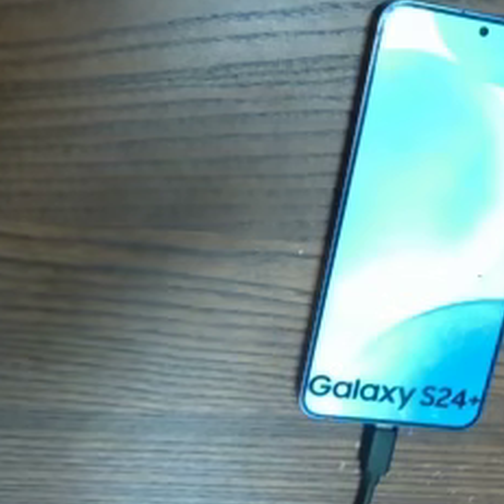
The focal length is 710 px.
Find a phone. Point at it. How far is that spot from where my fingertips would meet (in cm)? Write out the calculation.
Where the fingertips would meet: at (232, 449), depth ≈ 9.5 cm
Phone: at (468, 75), depth ≈ 24.7 cm
Forward = object depth - fingertip depth = 24.7 - 9.5 = 15.2 cm
Right of the fingertips ≈ 8.1 cm
Down from the fingertips ≈ -7.7 cm
Straight-line distance = √(forward² + right² + down²) = √(15.2² + 8.1² + (-7.7)²) = 18.9 cm
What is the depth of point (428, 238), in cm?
26.1
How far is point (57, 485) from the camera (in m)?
0.275
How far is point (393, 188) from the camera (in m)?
0.255
